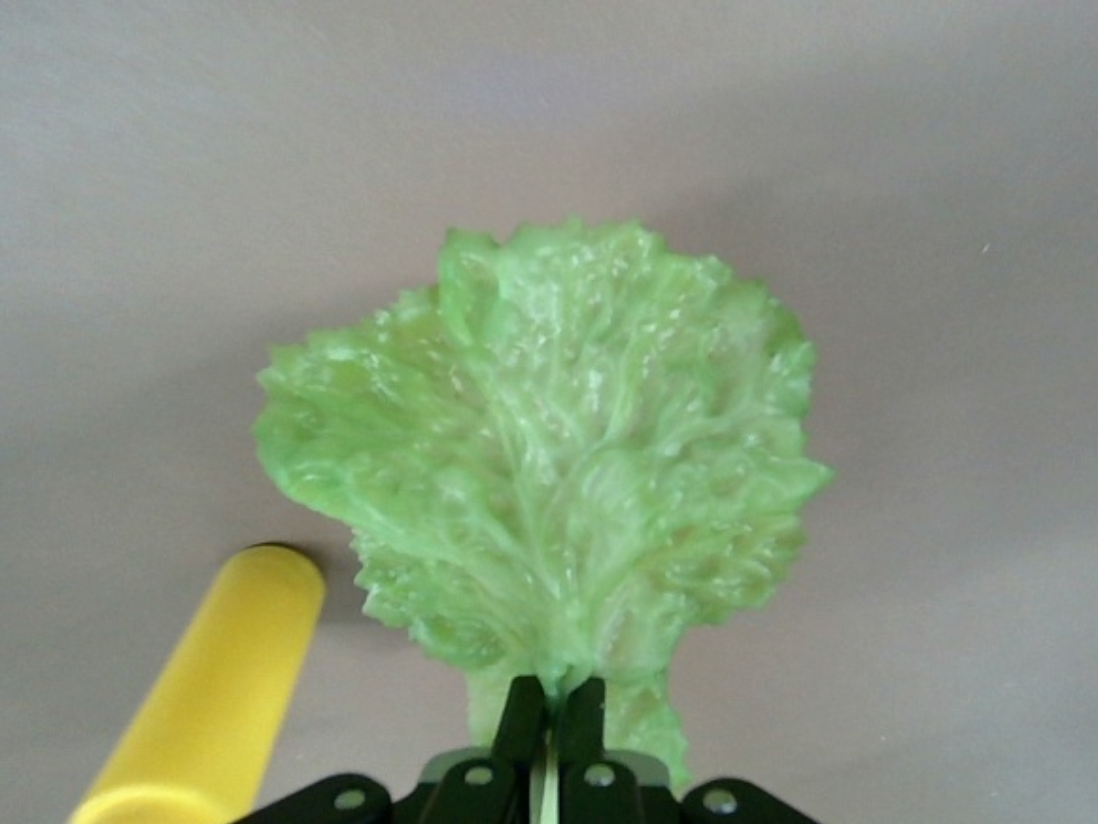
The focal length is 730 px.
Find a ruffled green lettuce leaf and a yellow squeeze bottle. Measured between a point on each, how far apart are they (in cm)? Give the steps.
Ruffled green lettuce leaf: at (558, 475), depth ≈ 15.8 cm
Yellow squeeze bottle: at (199, 730), depth ≈ 23.9 cm
Gap in the image plane ≈ 15.1 cm
Depth gap = 23.9 - 15.8 = 8.1 cm
Distance = √(gap in the image plane² + depth gap²) = √(15.1² + 8.1²) = 17.1 cm
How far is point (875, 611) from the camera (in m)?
0.405
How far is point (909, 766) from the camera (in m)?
0.474
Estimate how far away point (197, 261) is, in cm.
27.4
